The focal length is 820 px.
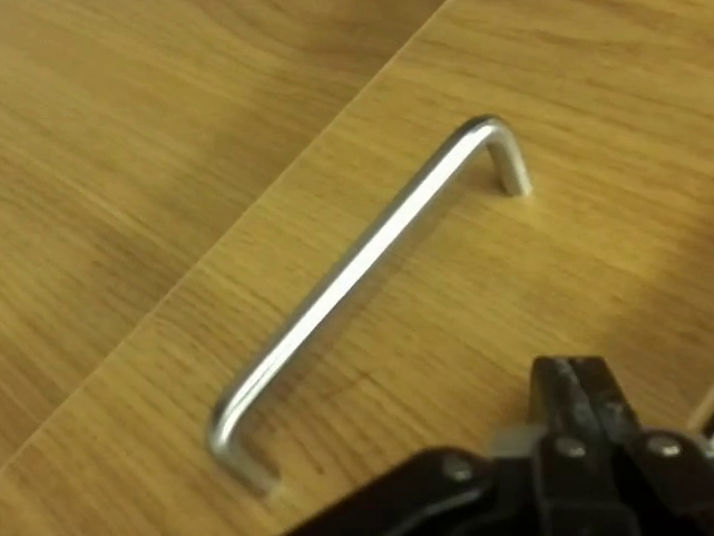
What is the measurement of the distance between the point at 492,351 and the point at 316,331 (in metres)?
0.05

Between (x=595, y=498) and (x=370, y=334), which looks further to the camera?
(x=370, y=334)

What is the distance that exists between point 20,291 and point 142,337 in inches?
3.40

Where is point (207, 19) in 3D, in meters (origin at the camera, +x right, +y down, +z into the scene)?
(-0.067, -0.112, 0.382)

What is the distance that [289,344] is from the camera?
0.22 m

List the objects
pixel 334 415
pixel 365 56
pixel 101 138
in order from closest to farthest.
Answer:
pixel 334 415 < pixel 365 56 < pixel 101 138

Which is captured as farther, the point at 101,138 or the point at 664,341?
the point at 101,138

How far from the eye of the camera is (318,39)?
0.34 meters

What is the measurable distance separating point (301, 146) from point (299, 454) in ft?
0.42

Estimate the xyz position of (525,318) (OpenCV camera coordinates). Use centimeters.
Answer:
(4.4, 1.3, 20.9)

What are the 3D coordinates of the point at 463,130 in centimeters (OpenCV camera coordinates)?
(2.9, -3.7, 22.0)

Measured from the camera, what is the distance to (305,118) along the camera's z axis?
1.021 ft

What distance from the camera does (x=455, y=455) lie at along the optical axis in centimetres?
12.0

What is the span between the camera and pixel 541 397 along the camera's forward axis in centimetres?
15.1

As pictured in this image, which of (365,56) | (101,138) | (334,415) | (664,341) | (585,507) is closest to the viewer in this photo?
(585,507)

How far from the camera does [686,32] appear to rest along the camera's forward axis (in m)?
0.24

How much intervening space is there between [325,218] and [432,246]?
41 millimetres

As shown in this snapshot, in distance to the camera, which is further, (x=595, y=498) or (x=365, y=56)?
(x=365, y=56)

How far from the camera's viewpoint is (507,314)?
212 millimetres

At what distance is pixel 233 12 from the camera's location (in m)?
0.38

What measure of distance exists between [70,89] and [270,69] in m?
0.12

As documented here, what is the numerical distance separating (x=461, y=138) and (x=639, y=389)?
0.265ft

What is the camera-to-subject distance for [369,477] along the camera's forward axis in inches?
8.00
